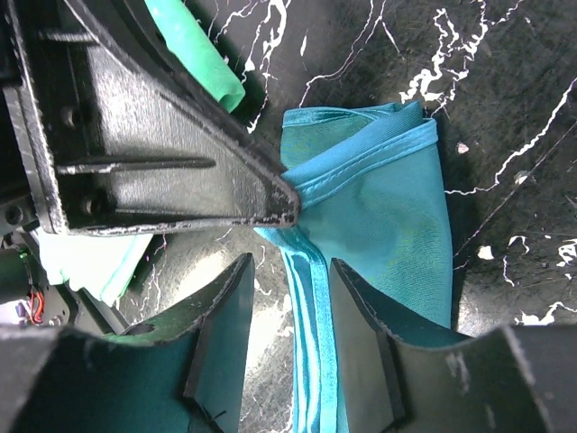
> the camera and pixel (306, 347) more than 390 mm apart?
No.
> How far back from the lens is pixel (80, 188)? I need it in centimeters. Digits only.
11.5
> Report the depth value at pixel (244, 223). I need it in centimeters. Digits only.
12.4
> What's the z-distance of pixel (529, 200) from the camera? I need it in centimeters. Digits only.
14.8
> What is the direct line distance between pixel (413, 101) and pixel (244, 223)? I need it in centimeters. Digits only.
10.4
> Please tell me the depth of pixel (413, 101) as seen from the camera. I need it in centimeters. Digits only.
16.8
